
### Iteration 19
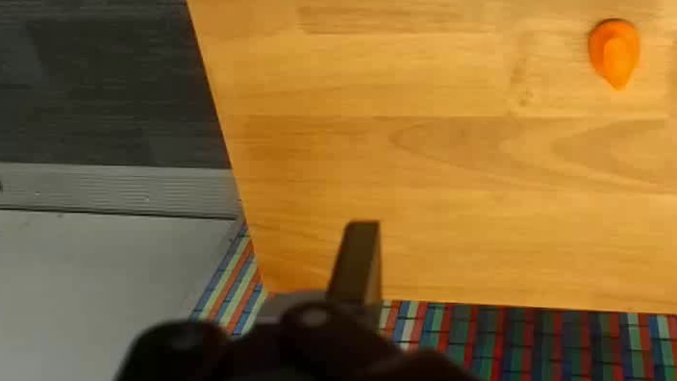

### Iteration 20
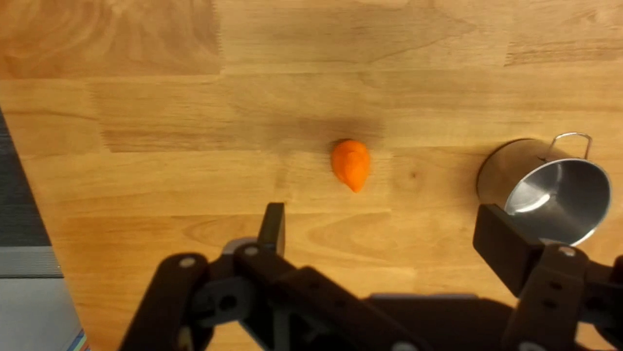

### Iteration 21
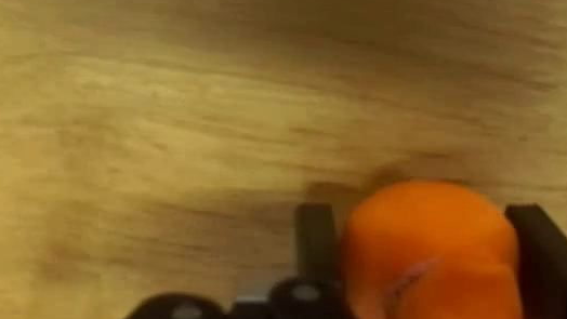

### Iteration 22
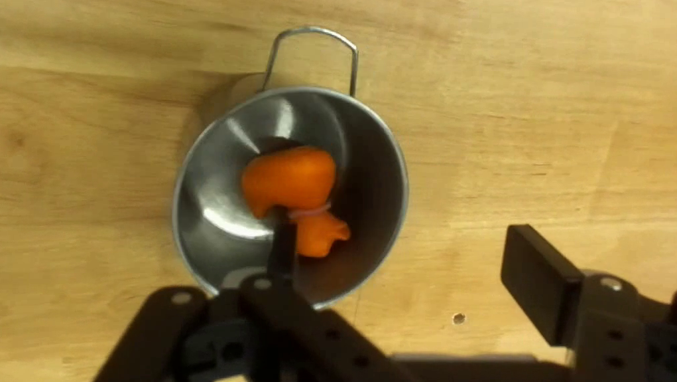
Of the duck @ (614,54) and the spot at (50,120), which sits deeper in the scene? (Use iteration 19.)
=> Farther: the spot at (50,120)
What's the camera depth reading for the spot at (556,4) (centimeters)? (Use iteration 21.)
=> Its depth is about 17 cm.
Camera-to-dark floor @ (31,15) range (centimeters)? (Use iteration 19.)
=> About 167 cm from the camera.
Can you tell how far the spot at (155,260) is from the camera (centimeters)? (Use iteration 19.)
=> Maybe 170 cm.
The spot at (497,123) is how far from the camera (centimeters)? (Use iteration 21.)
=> 18 cm or so.
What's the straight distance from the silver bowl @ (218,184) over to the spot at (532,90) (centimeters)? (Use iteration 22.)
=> The distance is about 19 cm.
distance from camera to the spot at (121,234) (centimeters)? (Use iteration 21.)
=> The spot at (121,234) sits about 18 cm away.
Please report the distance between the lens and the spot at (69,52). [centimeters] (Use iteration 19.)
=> That's 170 cm.
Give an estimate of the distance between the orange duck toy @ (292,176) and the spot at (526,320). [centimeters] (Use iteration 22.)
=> I get 24 cm.
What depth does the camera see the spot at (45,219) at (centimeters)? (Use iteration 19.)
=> It's about 190 cm away.
